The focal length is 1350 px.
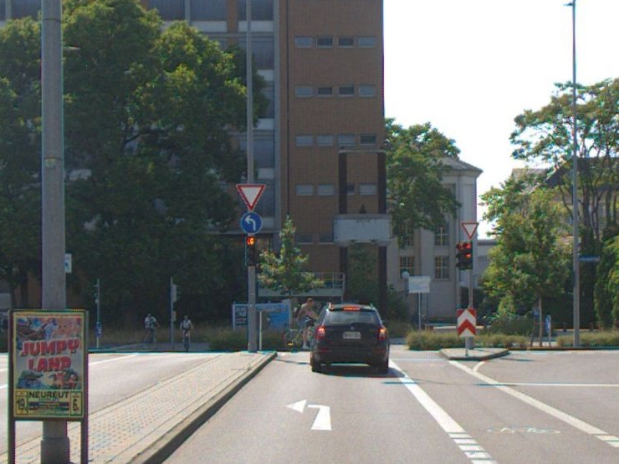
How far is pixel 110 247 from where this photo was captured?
7531cm

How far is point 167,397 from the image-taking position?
19.6 meters

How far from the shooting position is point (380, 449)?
1421cm

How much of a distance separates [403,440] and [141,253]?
61573 millimetres

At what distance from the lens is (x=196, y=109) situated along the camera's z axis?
7801 cm

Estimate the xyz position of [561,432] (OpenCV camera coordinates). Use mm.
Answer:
(3047, 2313, 16147)

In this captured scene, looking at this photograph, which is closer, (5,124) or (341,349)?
(341,349)

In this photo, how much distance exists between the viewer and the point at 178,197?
7878cm

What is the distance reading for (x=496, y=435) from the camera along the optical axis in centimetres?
1577

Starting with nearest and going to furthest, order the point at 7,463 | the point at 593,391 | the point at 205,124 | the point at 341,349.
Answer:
the point at 7,463, the point at 593,391, the point at 341,349, the point at 205,124

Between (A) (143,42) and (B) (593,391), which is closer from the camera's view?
(B) (593,391)

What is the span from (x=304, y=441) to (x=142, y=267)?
203ft

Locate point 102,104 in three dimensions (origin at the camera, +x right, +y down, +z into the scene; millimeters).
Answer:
(-11519, -6720, 76002)

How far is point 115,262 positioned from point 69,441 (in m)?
63.3

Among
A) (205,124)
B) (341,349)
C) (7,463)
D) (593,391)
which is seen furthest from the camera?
(205,124)

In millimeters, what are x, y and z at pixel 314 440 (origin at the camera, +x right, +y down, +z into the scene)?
(51, 2215, 15000)

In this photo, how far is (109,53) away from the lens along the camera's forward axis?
77079 millimetres

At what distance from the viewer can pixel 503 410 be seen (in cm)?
1967

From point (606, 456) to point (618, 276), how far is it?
5809cm

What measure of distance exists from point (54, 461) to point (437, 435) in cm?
562

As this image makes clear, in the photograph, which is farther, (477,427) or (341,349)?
(341,349)

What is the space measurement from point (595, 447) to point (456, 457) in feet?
6.68

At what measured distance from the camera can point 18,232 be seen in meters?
73.2
